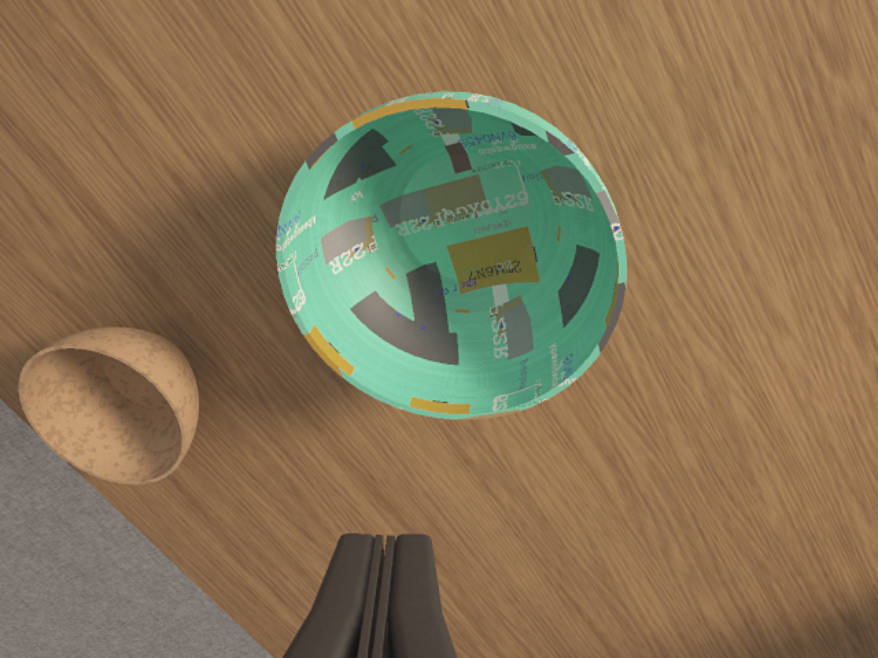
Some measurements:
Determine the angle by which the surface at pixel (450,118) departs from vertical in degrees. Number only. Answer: 38
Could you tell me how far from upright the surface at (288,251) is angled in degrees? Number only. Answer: 5
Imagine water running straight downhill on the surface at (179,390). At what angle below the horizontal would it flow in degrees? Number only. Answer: 81
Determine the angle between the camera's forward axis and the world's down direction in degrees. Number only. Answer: 32
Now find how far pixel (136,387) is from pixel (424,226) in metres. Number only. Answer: 0.205
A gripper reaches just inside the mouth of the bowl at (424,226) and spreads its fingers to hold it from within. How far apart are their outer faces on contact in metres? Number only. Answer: 0.129
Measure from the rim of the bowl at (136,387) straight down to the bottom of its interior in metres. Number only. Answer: 0.044
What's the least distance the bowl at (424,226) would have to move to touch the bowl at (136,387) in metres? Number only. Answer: 0.097
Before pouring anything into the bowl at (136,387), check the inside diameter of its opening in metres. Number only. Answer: 0.087
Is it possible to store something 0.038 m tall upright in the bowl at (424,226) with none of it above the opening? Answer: Yes.
